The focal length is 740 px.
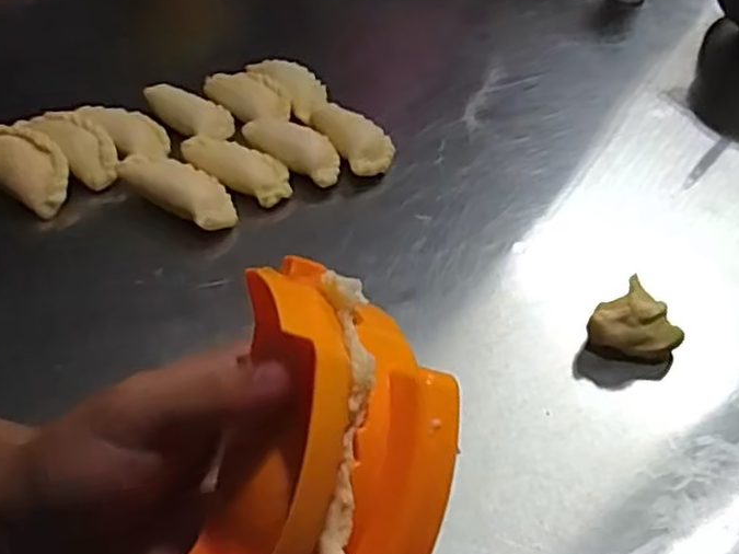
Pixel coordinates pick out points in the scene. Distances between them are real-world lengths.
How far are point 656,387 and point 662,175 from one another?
211 mm

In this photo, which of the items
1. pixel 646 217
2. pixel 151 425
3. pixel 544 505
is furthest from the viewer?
pixel 646 217

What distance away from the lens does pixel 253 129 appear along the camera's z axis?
1.895 ft

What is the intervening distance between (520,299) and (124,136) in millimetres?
319

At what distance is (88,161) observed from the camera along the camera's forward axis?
53.6cm

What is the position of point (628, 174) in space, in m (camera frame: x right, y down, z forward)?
(0.203, -0.078, 0.578)

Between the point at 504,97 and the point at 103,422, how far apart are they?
533 millimetres

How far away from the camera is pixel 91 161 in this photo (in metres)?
0.54

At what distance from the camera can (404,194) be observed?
55.4cm

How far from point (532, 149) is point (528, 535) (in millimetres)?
330

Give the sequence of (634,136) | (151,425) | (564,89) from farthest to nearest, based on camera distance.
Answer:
(564,89) > (634,136) > (151,425)

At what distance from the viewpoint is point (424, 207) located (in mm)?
544

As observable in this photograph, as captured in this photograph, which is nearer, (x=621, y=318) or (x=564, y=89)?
(x=621, y=318)

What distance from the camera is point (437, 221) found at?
0.53m

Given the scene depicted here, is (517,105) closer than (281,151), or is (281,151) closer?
(281,151)

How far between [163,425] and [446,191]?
382 mm

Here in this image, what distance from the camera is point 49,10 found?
1.20 m

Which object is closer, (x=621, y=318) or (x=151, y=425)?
(x=151, y=425)

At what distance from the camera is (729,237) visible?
0.53m

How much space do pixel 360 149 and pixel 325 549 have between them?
40.3 centimetres

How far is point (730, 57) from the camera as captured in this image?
81.2cm

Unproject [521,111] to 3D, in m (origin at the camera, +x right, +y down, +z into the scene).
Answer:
(0.133, -0.142, 0.655)

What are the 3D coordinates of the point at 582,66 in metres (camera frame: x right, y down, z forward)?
(0.209, -0.202, 0.735)
